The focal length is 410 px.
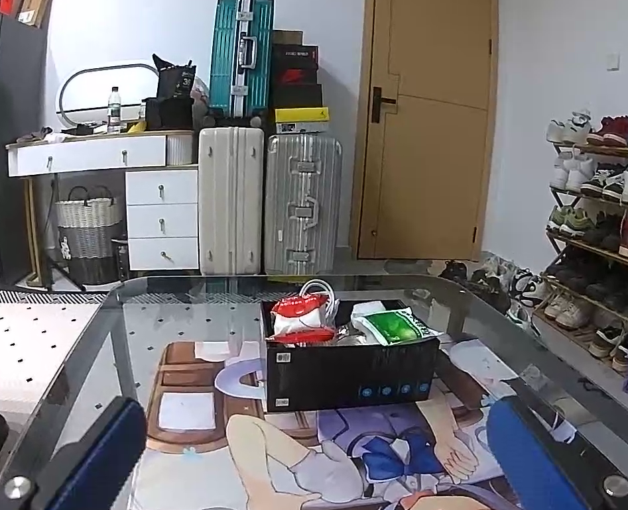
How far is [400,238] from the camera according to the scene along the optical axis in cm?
254.0

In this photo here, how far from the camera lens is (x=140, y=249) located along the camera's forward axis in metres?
1.824

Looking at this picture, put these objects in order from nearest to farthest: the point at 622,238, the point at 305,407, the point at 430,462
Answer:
1. the point at 430,462
2. the point at 305,407
3. the point at 622,238

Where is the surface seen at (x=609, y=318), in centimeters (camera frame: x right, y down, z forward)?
(130.1, 25.7, 143.7)

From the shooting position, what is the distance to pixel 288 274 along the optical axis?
194.0 centimetres

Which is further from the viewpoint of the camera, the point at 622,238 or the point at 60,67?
the point at 60,67

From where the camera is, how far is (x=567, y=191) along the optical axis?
1525 mm

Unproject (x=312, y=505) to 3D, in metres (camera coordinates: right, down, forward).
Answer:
(-0.001, 0.189, 0.266)

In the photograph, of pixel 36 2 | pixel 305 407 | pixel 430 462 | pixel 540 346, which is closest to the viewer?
pixel 430 462

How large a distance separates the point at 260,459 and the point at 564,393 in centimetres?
37.6

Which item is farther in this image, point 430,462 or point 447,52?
point 447,52

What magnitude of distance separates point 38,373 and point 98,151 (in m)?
1.036

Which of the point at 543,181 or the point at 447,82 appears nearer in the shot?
the point at 543,181

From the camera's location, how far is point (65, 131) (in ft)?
5.444

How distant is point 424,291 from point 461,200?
196.2cm

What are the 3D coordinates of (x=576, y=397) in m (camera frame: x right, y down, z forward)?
(0.328, 0.173, 0.408)

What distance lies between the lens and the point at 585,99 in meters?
1.639

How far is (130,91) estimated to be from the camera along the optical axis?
1928 mm

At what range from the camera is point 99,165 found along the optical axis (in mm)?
1656

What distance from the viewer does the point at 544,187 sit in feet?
6.631

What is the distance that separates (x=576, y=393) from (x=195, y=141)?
69.42 inches

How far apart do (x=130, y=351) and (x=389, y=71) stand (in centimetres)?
224.3

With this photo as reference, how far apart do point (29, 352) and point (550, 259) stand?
2.490 meters
